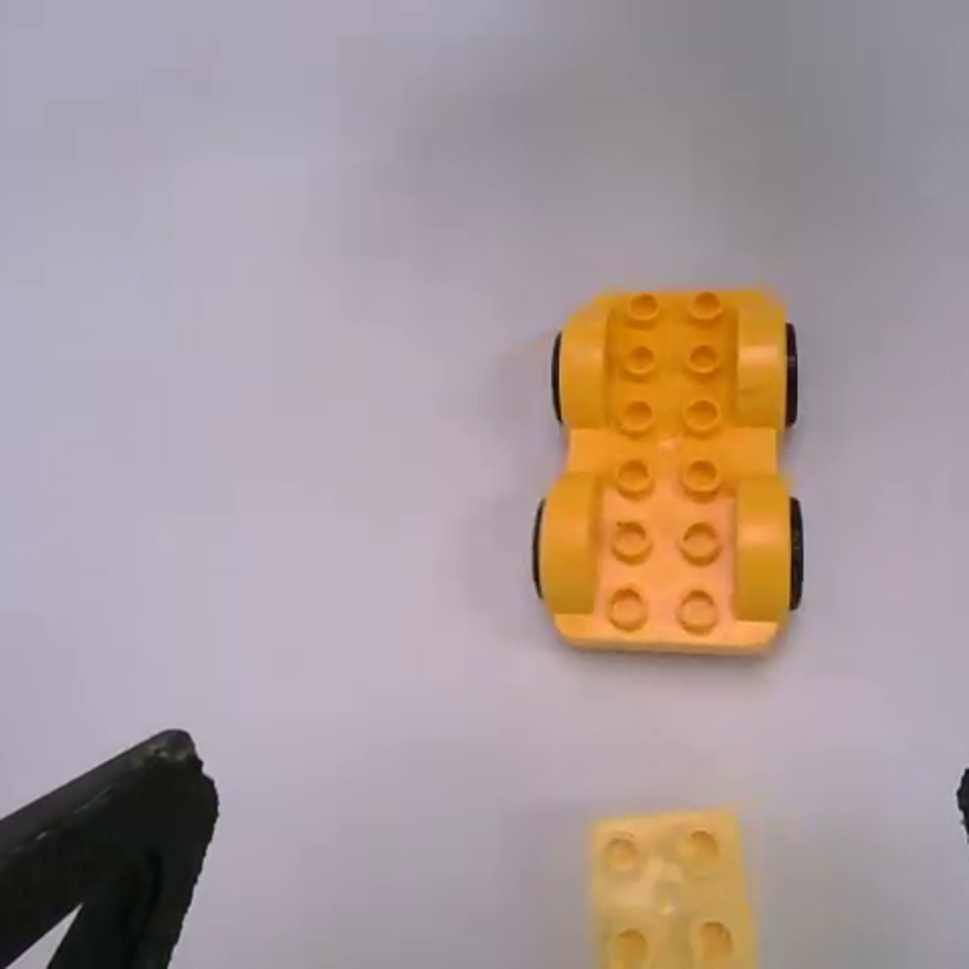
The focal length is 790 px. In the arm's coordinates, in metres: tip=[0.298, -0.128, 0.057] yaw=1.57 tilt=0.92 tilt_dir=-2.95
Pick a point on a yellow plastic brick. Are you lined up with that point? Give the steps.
Yellow plastic brick: at (671, 907)
Going straight down, the gripper lands at: (671, 811)
Error right in the image ~ 0.000 m
Error up in the image ~ -0.018 m
Image right, in the arm's axes = (cos(yaw), sin(yaw)) = (cos(1.57), sin(1.57)) = (0.001, 1.000)
Image up, in the arm's axes = (-sin(yaw), cos(yaw)) = (-1.000, 0.001)
Move = error right * image right + error up * image up = 0.000 * (0.001, 1.000) + (-0.018) * (-1.000, 0.001) = (0.018, 0.000) m
Target = tip + move = (0.298, -0.128) + (0.018, 0.000) = (0.316, -0.128) m
Distance to move = sqrt(0.018**2 + 0.000**2) = 0.018 m
Lined up (within 0.02 m)? 0.018 < 0.02, so yes
